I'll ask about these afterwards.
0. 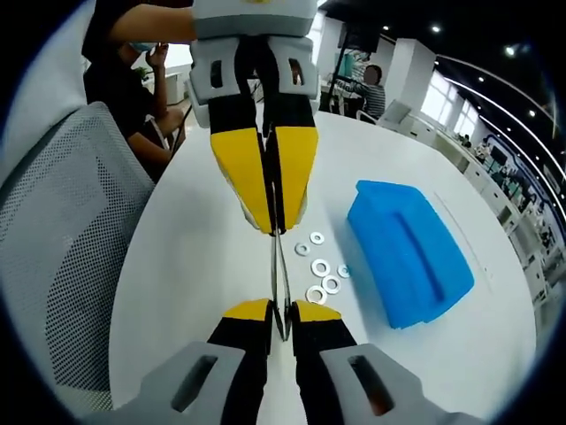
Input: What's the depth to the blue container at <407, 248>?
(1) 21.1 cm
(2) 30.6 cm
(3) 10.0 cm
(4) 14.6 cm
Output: 1
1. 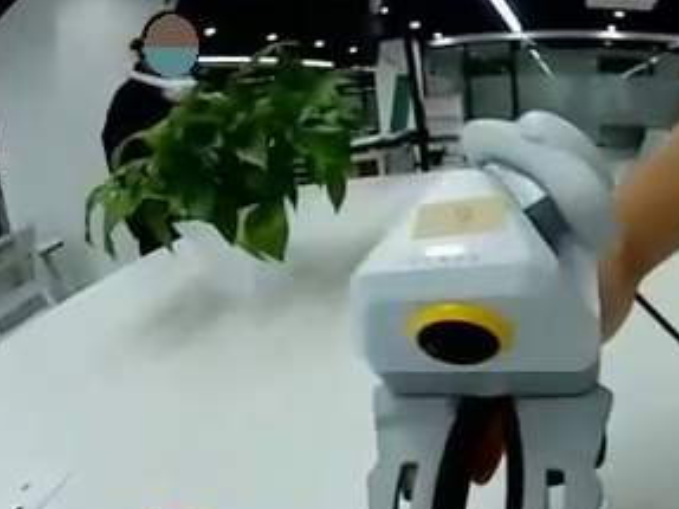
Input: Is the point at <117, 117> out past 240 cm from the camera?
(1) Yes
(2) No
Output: 2
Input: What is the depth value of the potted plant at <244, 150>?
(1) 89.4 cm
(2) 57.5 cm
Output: 2
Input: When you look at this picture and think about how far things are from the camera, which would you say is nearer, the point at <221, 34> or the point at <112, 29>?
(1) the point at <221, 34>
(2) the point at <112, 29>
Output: 2
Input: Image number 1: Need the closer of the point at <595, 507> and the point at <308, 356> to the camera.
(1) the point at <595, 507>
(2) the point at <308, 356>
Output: 1
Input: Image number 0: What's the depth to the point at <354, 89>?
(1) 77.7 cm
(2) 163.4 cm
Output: 2
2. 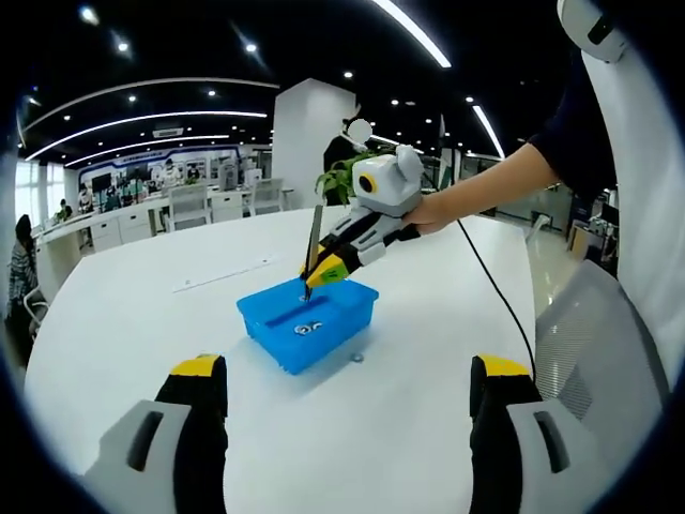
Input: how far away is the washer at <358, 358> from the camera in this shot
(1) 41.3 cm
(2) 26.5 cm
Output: 2
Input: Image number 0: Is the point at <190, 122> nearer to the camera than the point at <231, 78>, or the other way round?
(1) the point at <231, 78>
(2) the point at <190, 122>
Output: 1
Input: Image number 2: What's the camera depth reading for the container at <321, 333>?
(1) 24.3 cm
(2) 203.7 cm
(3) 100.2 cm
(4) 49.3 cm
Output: 1
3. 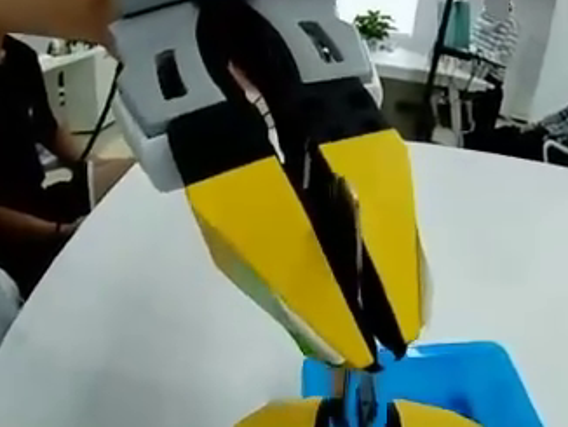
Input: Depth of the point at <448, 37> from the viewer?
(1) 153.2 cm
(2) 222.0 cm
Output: 1
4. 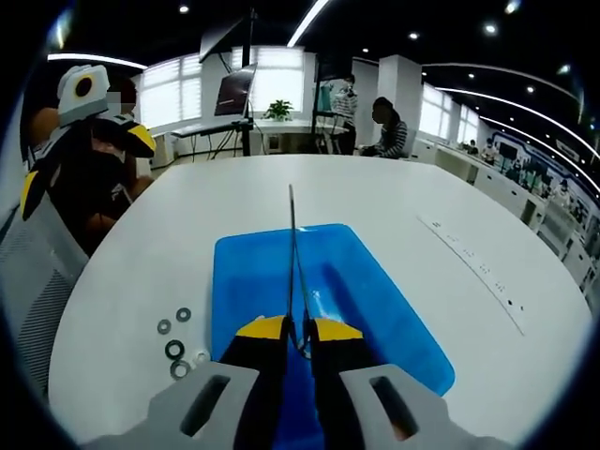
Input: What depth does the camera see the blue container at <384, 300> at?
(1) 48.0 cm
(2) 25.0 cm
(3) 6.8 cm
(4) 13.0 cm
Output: 4
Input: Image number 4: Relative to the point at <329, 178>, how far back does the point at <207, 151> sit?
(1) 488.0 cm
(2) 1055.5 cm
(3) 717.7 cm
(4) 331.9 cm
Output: 4
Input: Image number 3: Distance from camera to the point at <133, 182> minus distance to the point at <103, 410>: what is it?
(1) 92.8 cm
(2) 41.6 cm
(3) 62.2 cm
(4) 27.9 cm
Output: 4
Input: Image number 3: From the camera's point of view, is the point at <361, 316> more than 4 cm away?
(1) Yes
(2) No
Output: 1
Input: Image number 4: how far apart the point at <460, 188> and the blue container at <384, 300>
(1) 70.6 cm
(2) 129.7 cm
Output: 1
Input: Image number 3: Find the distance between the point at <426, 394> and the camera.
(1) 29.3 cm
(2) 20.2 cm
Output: 2
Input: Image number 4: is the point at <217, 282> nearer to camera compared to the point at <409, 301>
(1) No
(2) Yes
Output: 2
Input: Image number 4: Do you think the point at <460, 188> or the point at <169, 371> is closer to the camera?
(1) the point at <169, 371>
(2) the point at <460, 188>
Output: 1
